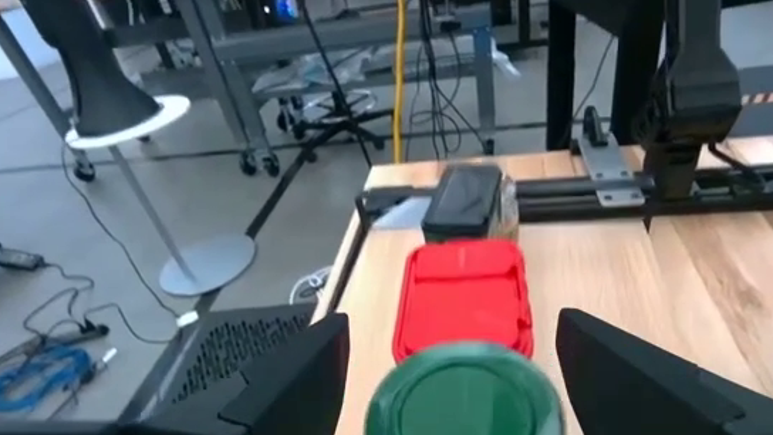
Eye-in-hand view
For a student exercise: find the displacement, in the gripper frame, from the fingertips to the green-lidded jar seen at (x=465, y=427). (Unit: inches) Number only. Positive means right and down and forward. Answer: [0.0, 0.7, -0.5]
